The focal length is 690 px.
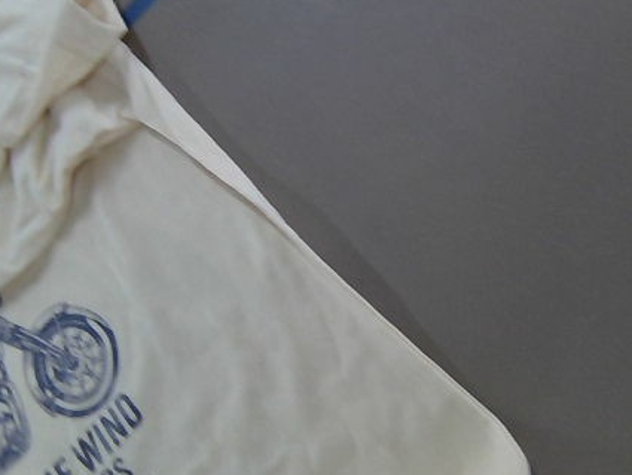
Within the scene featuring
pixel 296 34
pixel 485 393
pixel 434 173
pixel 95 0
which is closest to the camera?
pixel 485 393

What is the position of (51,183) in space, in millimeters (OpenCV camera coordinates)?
(-131, -26, 352)

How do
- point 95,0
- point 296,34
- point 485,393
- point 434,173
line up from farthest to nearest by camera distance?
point 95,0 → point 296,34 → point 434,173 → point 485,393

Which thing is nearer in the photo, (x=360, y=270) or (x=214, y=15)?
(x=360, y=270)

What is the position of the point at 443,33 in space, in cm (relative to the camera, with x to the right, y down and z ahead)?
(5.6, -8.8, 29.9)

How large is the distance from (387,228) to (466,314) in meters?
0.050

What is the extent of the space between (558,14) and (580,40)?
0.015m

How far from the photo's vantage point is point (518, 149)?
0.281m

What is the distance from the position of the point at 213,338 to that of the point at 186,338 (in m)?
0.014

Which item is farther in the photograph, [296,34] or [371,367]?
[296,34]

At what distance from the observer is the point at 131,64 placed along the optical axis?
0.349 m

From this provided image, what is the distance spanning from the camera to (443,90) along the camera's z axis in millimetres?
295

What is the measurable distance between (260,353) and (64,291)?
0.109 m

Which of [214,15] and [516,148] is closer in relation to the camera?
[516,148]

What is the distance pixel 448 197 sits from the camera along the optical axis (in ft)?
0.945

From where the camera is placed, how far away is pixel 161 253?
0.329 metres

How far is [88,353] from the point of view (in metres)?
0.333

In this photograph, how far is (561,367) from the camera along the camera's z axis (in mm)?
263

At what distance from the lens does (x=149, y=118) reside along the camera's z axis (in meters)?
0.341

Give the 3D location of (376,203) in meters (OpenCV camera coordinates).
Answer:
(0.027, -0.015, 0.298)

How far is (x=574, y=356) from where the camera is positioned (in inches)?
10.31

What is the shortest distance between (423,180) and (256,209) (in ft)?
0.251

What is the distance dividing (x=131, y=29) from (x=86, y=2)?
3.4cm
